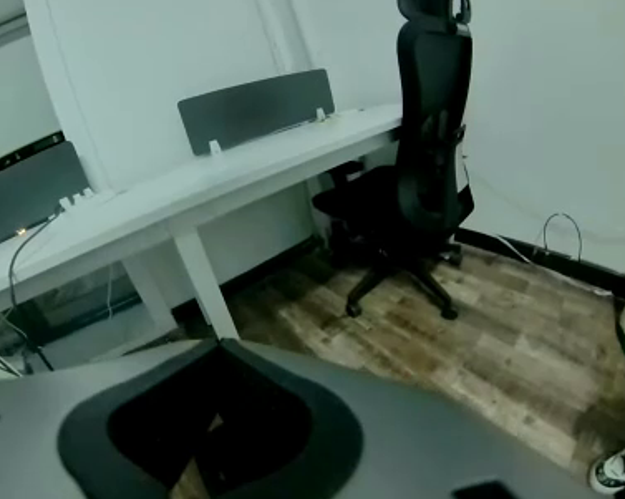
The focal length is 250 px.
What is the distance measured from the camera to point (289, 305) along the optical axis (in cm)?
122.3

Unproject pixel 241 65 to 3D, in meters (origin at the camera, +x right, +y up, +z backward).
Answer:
(-0.281, 0.871, -0.969)

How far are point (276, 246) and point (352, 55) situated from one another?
3.650ft

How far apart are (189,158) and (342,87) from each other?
0.93 m

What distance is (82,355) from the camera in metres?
0.87

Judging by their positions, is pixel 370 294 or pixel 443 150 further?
pixel 370 294

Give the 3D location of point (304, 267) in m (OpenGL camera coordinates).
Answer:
(-0.045, -0.105, -1.475)

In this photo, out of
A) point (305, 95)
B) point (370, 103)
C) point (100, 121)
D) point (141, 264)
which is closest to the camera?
point (100, 121)

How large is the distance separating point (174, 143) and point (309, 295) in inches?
37.54

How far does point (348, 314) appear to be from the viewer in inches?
44.38

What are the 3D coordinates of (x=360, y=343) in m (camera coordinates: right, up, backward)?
(0.195, -0.362, -0.999)

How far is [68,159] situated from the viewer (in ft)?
1.83

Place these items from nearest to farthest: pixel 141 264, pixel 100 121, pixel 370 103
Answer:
pixel 100 121, pixel 141 264, pixel 370 103

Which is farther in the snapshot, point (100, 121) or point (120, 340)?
point (120, 340)

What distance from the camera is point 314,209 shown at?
146.6 cm

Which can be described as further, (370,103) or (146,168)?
(370,103)

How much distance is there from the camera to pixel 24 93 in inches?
18.39

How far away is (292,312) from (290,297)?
0.11 metres

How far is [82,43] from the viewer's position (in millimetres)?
489

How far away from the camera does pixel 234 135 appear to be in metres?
0.95

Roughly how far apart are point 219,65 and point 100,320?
1547 millimetres

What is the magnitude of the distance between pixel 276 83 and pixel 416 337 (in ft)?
3.93

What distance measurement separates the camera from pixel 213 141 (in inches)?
35.12
